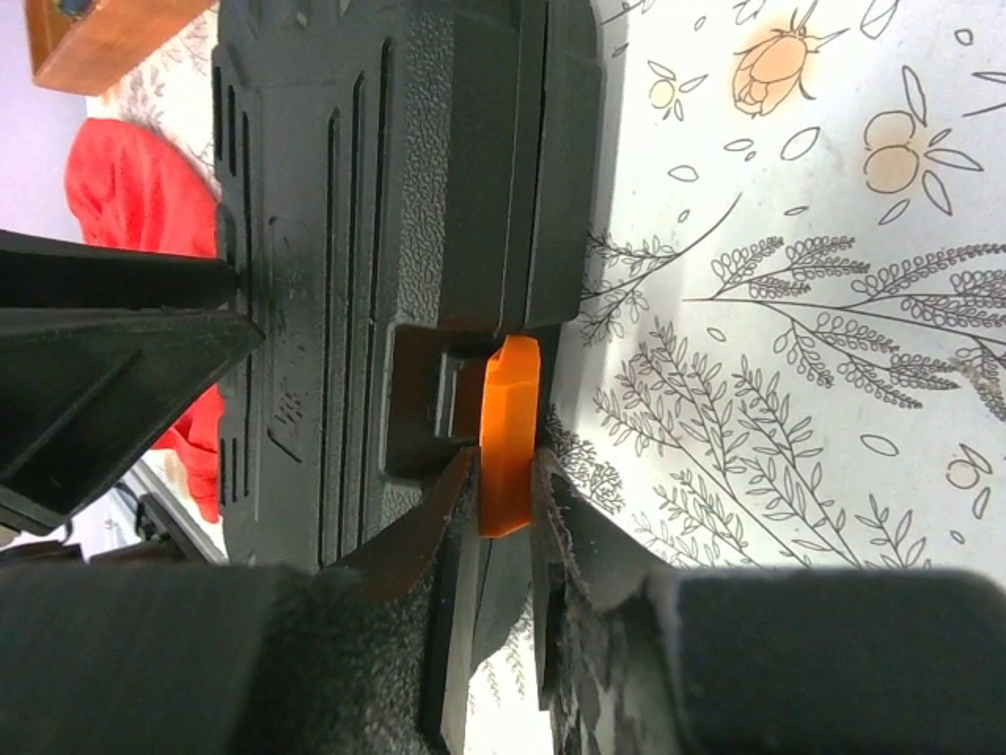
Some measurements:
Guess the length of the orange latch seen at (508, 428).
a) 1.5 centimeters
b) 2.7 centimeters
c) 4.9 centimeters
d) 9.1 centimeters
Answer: c) 4.9 centimeters
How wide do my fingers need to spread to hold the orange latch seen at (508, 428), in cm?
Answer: 1.2 centimeters
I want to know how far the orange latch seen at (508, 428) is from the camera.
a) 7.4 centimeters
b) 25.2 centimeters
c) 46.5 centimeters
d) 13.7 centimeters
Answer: d) 13.7 centimeters
